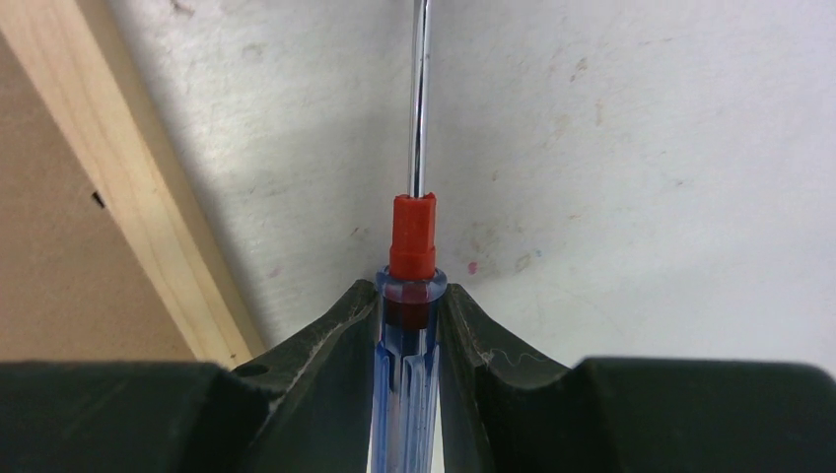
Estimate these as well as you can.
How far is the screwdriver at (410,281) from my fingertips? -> about 2.5 centimeters
